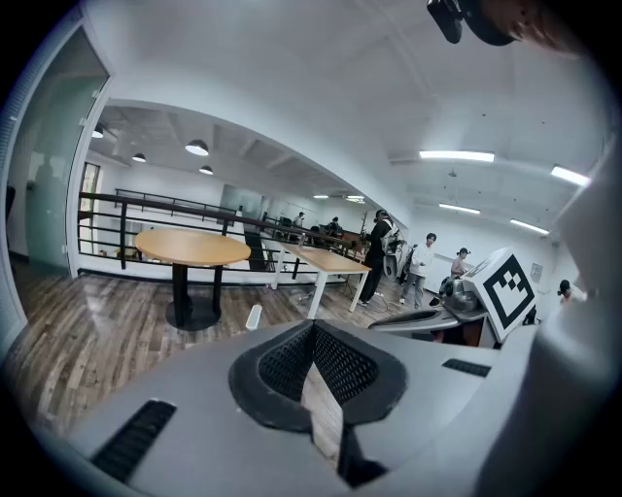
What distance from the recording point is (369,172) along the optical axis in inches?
123.37

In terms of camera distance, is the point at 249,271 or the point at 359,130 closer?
the point at 249,271

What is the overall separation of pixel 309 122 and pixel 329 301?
298.3 centimetres

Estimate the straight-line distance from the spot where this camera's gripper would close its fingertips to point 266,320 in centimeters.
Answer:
162.8

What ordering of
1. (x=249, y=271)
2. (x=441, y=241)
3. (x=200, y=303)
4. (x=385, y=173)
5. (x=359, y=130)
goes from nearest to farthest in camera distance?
(x=200, y=303)
(x=249, y=271)
(x=359, y=130)
(x=385, y=173)
(x=441, y=241)

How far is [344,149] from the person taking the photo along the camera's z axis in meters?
2.534

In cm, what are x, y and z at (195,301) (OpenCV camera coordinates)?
(-127.3, 59.2, 130.7)

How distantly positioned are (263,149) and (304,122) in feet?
11.889

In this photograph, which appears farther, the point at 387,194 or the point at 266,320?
the point at 387,194

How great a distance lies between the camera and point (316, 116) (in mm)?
2011

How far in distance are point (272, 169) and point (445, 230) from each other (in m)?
7.600

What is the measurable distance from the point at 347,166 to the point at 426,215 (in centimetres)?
444.6

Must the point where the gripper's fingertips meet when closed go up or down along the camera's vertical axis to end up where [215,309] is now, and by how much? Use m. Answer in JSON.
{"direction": "down", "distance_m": 0.576}

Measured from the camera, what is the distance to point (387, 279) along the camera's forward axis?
195.02 inches

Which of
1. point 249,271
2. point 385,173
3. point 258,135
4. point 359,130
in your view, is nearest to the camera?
point 258,135

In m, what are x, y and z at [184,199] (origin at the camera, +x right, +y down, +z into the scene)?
(-5.446, -2.049, 4.912)

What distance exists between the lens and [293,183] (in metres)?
6.964

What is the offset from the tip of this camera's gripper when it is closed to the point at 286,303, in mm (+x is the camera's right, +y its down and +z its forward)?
(-367, 717, 1819)

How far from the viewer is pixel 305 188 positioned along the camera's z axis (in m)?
7.077

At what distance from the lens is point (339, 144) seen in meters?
2.434

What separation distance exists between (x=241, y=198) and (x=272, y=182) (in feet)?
5.784

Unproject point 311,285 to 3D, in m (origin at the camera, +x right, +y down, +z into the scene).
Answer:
(-0.017, 0.736, 2.750)

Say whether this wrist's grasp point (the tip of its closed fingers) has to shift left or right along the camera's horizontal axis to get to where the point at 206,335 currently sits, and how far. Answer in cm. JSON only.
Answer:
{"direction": "left", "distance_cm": 91.9}

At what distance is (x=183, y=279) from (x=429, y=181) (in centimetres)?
570.8

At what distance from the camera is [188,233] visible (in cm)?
122.3

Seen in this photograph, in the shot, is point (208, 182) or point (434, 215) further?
point (208, 182)

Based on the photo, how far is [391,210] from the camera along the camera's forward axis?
401.9 cm
